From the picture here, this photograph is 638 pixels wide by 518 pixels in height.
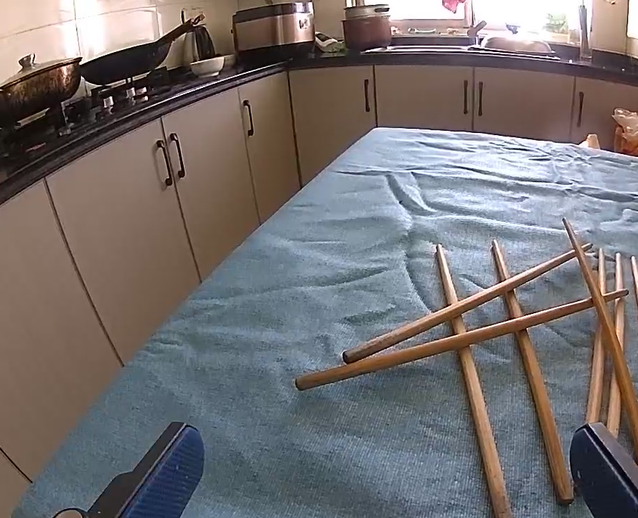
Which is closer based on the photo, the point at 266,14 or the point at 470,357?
the point at 470,357

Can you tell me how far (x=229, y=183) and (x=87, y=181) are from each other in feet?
1.92

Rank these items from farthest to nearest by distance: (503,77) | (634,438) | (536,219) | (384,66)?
(384,66) → (503,77) → (536,219) → (634,438)

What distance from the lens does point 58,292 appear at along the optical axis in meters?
0.81

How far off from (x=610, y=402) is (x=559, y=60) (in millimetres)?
1507

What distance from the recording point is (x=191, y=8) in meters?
1.77

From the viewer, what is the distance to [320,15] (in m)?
1.97

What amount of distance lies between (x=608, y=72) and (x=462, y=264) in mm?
1388

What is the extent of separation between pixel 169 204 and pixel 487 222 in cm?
96.1

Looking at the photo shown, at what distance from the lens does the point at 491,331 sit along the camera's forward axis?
0.24m

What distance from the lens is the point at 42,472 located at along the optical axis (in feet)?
0.63

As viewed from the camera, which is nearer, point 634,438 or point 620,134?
point 634,438

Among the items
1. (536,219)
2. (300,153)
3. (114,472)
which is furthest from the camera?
(300,153)

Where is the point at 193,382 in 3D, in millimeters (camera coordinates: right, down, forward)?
(-77, 72, 245)

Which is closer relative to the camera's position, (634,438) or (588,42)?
(634,438)

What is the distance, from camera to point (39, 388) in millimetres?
760

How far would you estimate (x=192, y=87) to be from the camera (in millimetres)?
1217

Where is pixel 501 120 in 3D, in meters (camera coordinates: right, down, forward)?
(0.644, -0.522, 1.428)

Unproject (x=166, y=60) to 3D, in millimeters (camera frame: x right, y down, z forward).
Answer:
(-685, -863, 1663)

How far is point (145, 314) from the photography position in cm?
108.5

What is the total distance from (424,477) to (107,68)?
140.0cm

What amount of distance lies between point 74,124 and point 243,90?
1.937ft

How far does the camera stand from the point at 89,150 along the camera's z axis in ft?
2.81
